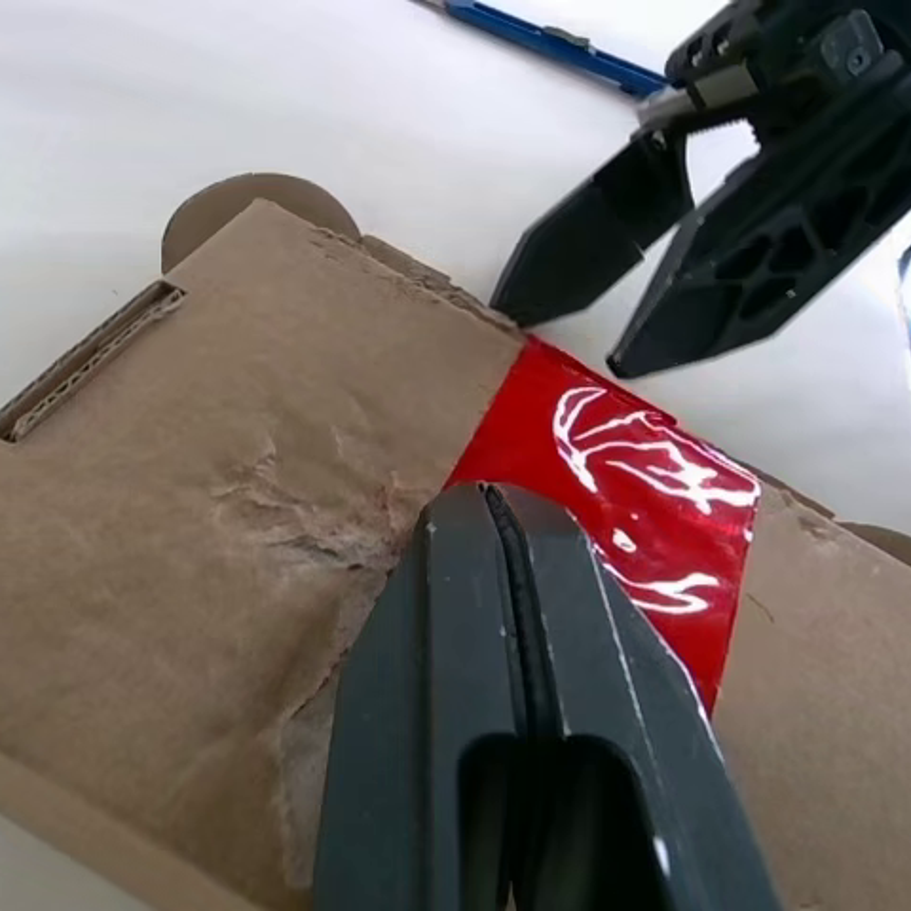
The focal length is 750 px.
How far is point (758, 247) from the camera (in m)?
0.141
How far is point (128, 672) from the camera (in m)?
0.081
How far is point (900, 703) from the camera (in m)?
0.110
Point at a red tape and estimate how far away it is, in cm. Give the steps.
Location: (636, 494)
Endpoints: (497, 392), (737, 599)
Apparent span = √((737 - 497)² + (599 - 392)²) = 317 px
Actual span ≈ 4.9 cm
Depth = focal length × actual span / apparent span = 750 × 4.9 / 317 = 11.6 cm
